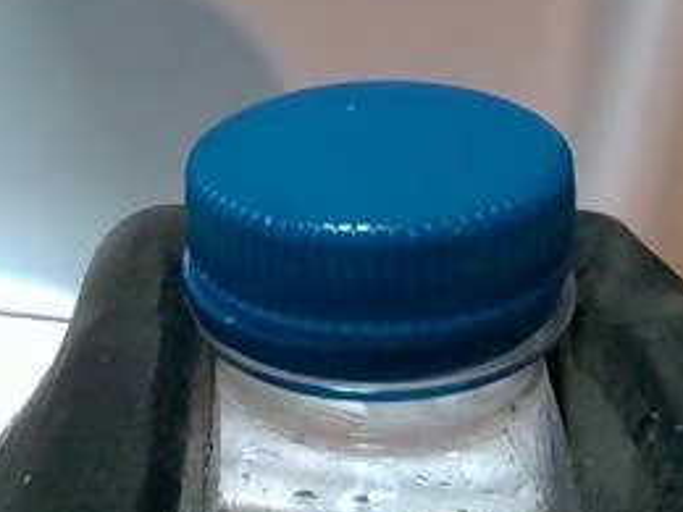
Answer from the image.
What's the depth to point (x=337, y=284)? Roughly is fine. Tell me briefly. Somewhere near 7 cm.
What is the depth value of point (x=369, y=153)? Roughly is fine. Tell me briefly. Estimated at 8 cm.
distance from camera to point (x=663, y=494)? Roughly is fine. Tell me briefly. Roughly 7 cm.
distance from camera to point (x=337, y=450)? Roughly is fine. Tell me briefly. Point (x=337, y=450) sits about 8 cm away.
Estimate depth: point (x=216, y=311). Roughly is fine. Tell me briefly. About 7 cm from the camera.
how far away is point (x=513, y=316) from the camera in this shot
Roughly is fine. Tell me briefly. Maybe 7 cm.
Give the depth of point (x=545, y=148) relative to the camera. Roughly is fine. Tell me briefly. Approximately 8 cm.
